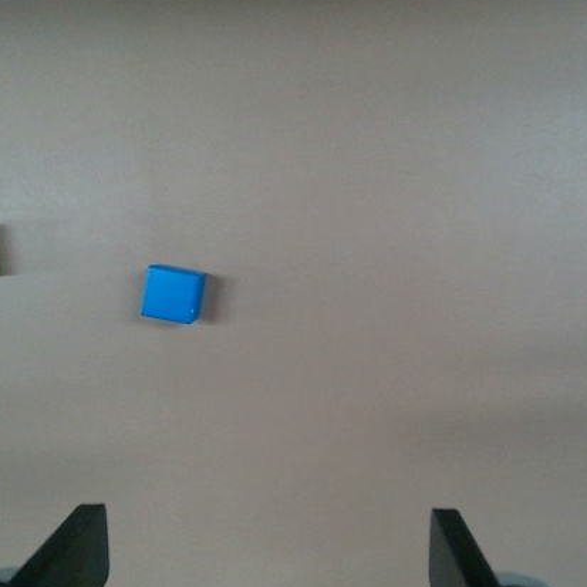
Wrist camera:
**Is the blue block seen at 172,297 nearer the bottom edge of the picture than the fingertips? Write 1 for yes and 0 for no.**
0.

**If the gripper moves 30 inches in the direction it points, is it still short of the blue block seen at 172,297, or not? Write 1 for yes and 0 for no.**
0

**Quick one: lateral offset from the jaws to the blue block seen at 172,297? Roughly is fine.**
Left by 5 inches.

